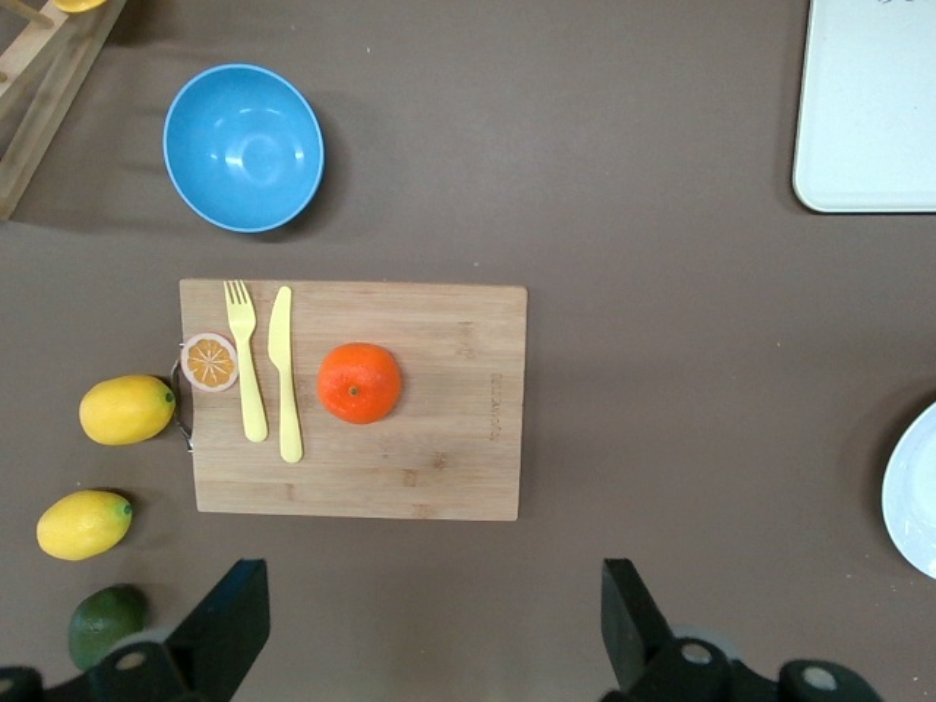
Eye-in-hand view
**Tell me the horizontal and vertical moves to align the end effector with the yellow knife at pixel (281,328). (in metres) Roughly is fine.**
left 0.17 m, then up 0.06 m

**By how much should the gripper move forward to bring its tips level with the yellow knife in metres? Roughly is fine.**
approximately 0.38 m

**distance from camera to the cutting board at pixel (440,459) in metres? Roughly is fine.**
approximately 0.57 m

**Left/right offset of the orange at pixel (359,373) with respect to the end effector in metres? Roughly is fine.**
left 0.09 m

**how far ahead along the gripper direction is the orange at pixel (359,373)
(in metres) Roughly is fine.**
approximately 0.34 m

**In the eye-in-hand camera, how far vertically is the orange at pixel (359,373) from the gripper's approach line in metres? Roughly is fine.**
up 0.02 m

